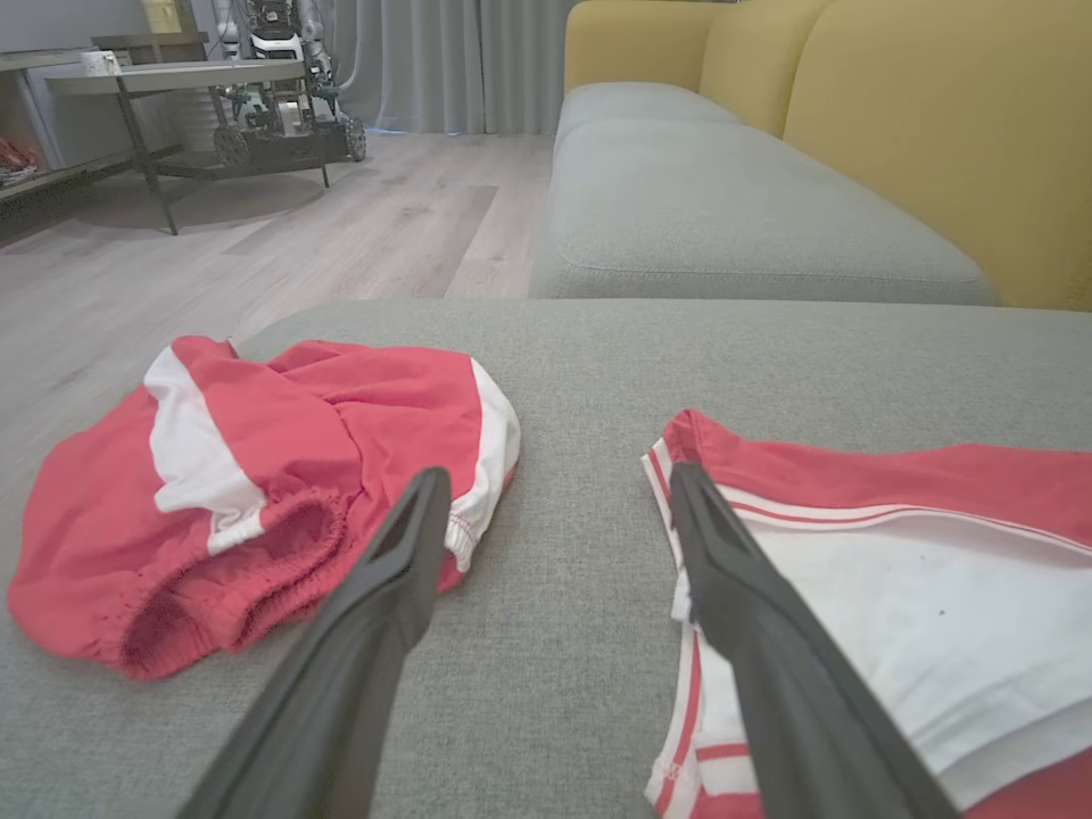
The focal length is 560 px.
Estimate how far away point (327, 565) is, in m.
0.221
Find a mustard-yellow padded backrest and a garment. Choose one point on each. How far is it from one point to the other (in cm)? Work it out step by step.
Mustard-yellow padded backrest: pixel (1059, 123), depth ~ 57.8 cm
Garment: pixel (209, 504), depth ~ 22.9 cm
Difference across the image ~ 77.6 cm
Depth difference = 57.8 - 22.9 = 34.9 cm
Total distance = sqrt(difference across the image**2 + depth difference**2) = sqrt(77.6**2 + 34.9**2) = 85.1 cm
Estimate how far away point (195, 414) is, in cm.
30.8
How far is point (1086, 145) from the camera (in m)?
0.545
